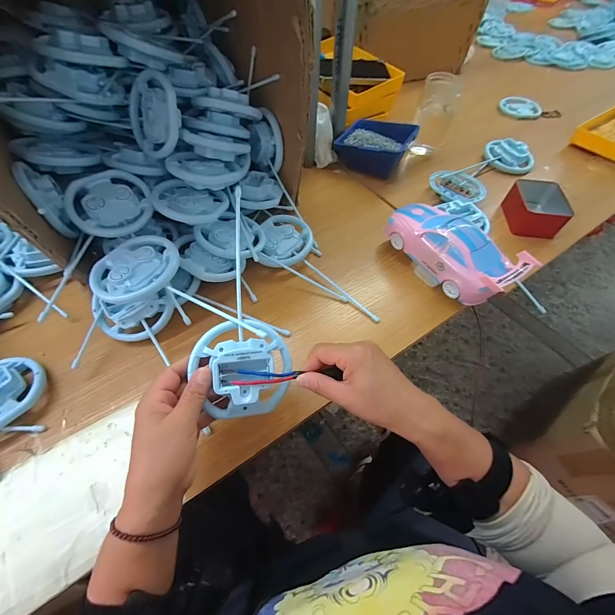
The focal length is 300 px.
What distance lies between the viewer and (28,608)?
26.8 cm

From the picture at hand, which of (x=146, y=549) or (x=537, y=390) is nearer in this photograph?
(x=146, y=549)

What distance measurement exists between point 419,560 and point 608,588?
173mm

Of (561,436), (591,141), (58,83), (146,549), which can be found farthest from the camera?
(561,436)

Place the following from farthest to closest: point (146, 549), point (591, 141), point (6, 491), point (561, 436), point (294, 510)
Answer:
1. point (294, 510)
2. point (561, 436)
3. point (591, 141)
4. point (6, 491)
5. point (146, 549)

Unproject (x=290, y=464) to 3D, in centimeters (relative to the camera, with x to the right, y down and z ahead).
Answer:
(-5.8, 52.2, 100.3)

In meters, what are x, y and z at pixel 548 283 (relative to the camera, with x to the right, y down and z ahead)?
(1.047, -0.105, 1.307)

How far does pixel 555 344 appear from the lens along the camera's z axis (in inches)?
45.78

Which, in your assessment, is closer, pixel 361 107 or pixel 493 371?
pixel 361 107

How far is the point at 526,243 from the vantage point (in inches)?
20.78

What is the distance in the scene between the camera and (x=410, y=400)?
271 mm

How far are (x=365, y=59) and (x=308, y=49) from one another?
413 mm

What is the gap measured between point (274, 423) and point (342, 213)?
15.97 inches

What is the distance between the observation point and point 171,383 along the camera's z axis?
294 millimetres

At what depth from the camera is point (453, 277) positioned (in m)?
0.41

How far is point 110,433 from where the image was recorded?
351mm

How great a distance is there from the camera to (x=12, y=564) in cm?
28.4

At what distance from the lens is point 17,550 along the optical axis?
0.29m

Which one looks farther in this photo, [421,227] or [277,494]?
[277,494]

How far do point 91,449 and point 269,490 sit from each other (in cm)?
75.8

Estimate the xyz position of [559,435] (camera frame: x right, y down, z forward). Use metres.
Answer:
(0.622, 0.317, 0.744)

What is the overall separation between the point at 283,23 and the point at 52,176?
0.38 m

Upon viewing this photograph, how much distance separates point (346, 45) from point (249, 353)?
0.54 m
